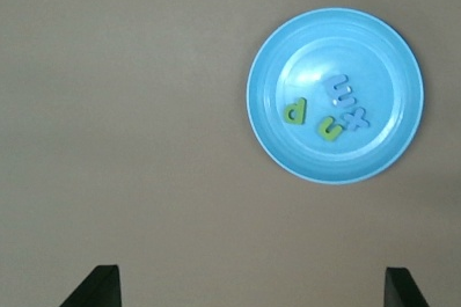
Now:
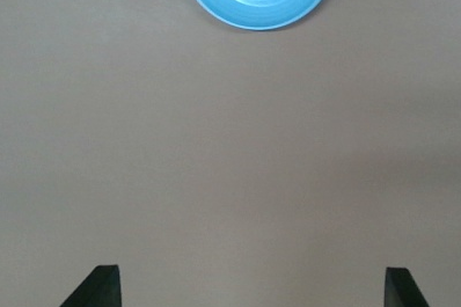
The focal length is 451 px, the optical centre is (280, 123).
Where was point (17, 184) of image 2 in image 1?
[52, 281]
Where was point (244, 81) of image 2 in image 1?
[296, 227]
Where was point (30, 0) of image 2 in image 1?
[95, 106]
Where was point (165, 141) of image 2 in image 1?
[203, 272]
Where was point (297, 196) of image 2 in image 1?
out of view
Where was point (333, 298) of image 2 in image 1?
out of view
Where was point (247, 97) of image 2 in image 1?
[296, 245]
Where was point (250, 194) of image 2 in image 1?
out of view
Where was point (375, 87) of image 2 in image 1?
[441, 262]
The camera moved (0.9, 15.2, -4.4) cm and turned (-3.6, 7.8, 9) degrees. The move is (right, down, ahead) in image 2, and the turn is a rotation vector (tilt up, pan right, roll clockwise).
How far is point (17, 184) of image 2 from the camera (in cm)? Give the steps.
Match in image 1: (52, 281)
Lens distortion: small
Without the rotation = (52, 281) rotated by (3.6, -7.8, -9) degrees = (4, 301)
Parallax in y = 301 - 184 = 117 px
Pixels from centre = 301 - 123 = 178 px
Depth = (focal length · move down - pixels from centre · move ahead) / parallax = (451 · 15.2 - 178 · (-4.4)) / 117 = (6855.2 - (-783.2)) / 117 = 7638.4 / 117 = 65.3 cm
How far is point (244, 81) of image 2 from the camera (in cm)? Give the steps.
Match in image 1: (296, 227)
Lens distortion: small
Without the rotation = (296, 227) rotated by (3.6, -7.8, -9) degrees = (249, 199)
Parallax in y = 199 - 81 = 118 px
Pixels from centre = 199 - 123 = 76 px
Depth = (focal length · move down - pixels from centre · move ahead) / parallax = (451 · 15.2 - 76 · (-4.4)) / 118 = (6855.2 - (-334.4)) / 118 = 7189.6 / 118 = 60.9 cm
